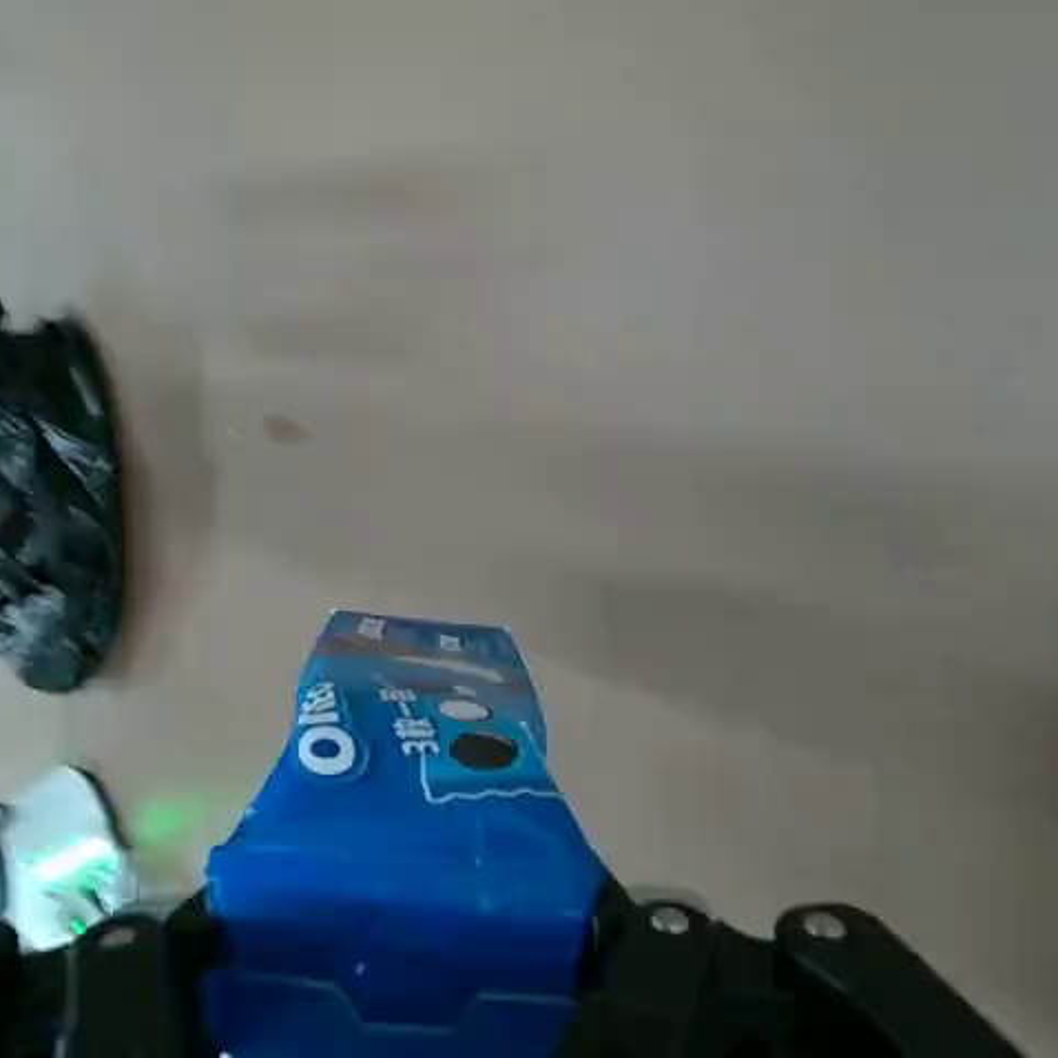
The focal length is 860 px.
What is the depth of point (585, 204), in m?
0.50
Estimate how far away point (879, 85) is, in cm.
39.4
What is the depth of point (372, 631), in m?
0.21
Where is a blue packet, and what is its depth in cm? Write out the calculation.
Position in the image: (403, 886)
Edges: (234, 832), (583, 837)
Span in pixels = √((583 − 234)² + (837 − 832)²) = 349 px
Physical span ≈ 5.2 cm
Depth = focal length × physical span / span in pixels = 860 × 5.2 / 349 = 12.8 cm
